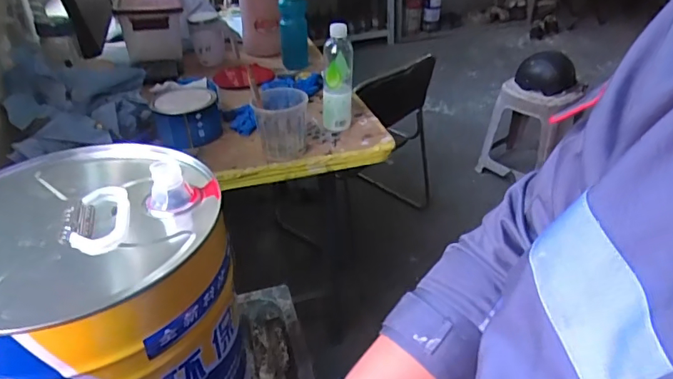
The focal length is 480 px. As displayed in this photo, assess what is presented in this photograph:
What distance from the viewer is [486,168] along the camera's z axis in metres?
2.237

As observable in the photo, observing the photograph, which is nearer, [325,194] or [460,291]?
[460,291]

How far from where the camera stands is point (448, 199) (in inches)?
84.38

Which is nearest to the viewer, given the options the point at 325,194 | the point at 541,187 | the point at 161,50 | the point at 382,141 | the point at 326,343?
the point at 541,187

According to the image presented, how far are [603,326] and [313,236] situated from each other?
6.039 feet

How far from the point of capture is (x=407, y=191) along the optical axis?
2080mm

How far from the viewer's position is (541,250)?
27.7cm

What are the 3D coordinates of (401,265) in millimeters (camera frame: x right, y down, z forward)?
(253, 297, 1882)

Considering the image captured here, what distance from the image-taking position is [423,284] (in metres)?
0.412

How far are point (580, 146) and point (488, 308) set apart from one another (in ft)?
0.472

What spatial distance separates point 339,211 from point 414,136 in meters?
0.420

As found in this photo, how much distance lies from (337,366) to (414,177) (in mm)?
835

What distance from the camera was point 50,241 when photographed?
0.398m

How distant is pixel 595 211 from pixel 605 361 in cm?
7.5

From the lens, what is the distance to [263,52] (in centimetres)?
144.5

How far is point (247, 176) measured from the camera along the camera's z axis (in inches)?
35.52

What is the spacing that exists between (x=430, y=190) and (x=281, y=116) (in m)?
1.379

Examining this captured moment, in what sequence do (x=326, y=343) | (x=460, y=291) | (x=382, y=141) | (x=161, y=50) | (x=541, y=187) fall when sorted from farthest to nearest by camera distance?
1. (x=326, y=343)
2. (x=161, y=50)
3. (x=382, y=141)
4. (x=460, y=291)
5. (x=541, y=187)

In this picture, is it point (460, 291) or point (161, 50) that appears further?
point (161, 50)

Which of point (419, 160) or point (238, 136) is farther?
point (419, 160)

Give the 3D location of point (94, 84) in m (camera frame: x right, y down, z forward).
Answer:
(-0.527, -0.229, 1.050)

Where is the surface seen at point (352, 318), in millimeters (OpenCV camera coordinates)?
(55, 449, 1673)

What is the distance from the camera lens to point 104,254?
1.287 ft
